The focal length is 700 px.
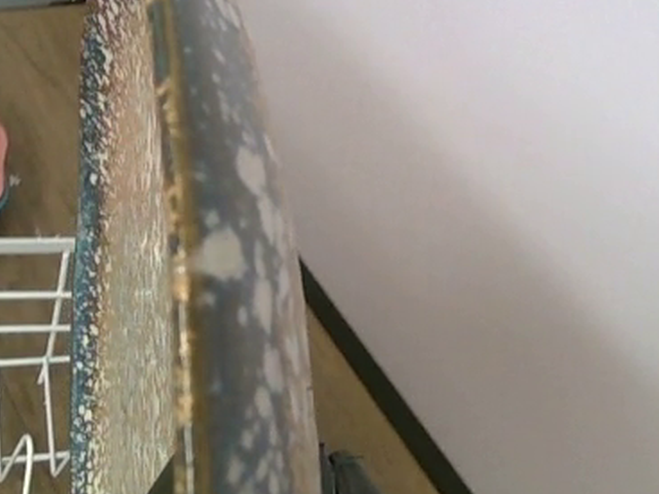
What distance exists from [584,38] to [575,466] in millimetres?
254

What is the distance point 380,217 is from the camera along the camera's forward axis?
519 millimetres

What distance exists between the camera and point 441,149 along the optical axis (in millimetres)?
462

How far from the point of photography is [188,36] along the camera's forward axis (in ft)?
0.201

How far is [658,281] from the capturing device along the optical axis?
1.246 feet

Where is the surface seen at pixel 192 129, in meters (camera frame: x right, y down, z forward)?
(-0.011, -0.010, 0.057)

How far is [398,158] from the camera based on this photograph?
1.610 ft

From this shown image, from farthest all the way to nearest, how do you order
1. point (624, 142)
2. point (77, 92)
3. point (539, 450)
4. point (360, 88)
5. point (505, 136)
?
1. point (77, 92)
2. point (360, 88)
3. point (539, 450)
4. point (505, 136)
5. point (624, 142)

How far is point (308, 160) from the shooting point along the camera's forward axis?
562 mm

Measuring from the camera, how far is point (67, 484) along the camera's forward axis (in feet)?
1.294

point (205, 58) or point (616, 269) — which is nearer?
point (205, 58)

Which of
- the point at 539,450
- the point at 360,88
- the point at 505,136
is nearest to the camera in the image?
the point at 505,136

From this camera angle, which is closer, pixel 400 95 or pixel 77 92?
pixel 400 95

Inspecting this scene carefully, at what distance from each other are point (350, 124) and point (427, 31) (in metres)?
0.098

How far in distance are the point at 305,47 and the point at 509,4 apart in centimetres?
17.9

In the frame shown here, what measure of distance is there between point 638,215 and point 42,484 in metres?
0.357

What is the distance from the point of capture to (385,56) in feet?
1.559

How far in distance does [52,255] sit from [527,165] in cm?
32.3

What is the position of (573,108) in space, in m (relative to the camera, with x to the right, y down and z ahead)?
(0.130, -0.075, 0.388)

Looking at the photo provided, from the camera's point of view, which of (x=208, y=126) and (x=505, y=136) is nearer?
(x=208, y=126)

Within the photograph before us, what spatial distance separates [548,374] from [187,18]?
421mm

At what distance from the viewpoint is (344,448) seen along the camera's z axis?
0.479 meters

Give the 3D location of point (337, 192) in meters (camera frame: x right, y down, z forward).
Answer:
(0.005, -0.043, 0.548)
